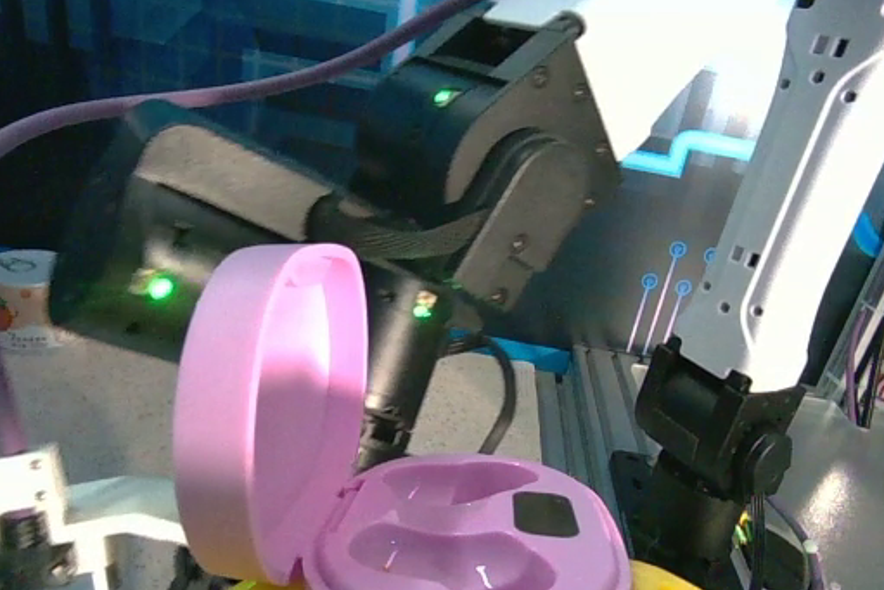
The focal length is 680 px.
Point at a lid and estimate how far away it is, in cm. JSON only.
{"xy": [305, 300], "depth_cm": 9.6}
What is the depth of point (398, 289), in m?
0.222
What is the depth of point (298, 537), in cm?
8.4
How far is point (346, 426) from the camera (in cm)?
10.8
